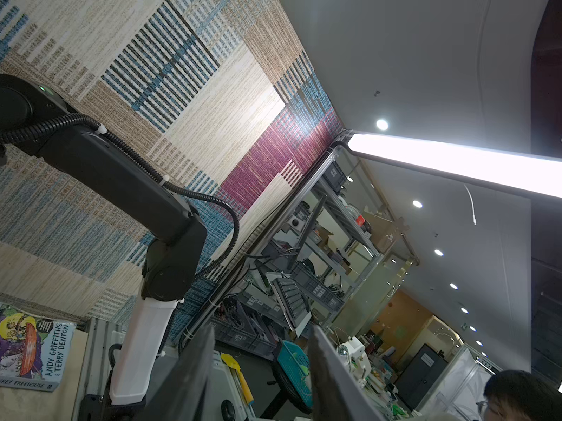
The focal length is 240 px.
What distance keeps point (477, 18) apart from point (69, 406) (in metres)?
2.202

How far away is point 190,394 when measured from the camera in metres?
0.060

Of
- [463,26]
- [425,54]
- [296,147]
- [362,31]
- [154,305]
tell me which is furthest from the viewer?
[362,31]

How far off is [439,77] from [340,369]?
7.318ft

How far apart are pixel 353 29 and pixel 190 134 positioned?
191.9 cm

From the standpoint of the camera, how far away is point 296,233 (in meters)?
0.860

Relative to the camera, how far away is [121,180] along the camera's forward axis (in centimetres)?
27.7

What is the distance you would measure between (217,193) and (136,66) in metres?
0.348

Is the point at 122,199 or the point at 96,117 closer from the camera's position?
the point at 122,199

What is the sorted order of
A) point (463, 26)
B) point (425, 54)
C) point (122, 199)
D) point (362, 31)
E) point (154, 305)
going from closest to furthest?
1. point (122, 199)
2. point (154, 305)
3. point (463, 26)
4. point (425, 54)
5. point (362, 31)

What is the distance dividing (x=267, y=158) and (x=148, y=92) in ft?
1.186

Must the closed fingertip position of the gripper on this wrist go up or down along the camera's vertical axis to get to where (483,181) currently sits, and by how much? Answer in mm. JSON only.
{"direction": "up", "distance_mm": 105}

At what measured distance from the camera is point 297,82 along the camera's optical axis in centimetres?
69.9

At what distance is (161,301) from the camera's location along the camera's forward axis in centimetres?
34.5

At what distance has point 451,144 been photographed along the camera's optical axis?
0.589 m

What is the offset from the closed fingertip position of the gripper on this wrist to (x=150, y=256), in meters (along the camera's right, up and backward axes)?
(-0.199, -0.021, -0.264)

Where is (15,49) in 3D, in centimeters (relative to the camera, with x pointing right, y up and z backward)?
(-49.0, 27.9, -38.2)

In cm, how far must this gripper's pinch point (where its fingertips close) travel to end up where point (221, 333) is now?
265.5

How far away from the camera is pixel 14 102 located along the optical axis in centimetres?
20.0

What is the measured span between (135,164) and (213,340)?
0.288 m

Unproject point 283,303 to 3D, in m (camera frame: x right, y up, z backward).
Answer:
(0.004, -0.266, -0.736)

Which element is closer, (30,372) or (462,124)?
(30,372)

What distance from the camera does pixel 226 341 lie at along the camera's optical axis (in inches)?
97.41

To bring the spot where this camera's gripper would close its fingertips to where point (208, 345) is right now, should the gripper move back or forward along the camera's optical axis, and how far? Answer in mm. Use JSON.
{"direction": "back", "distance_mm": 18}

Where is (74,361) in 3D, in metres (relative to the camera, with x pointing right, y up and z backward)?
(-0.467, -0.321, -0.501)

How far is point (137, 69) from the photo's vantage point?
0.486m
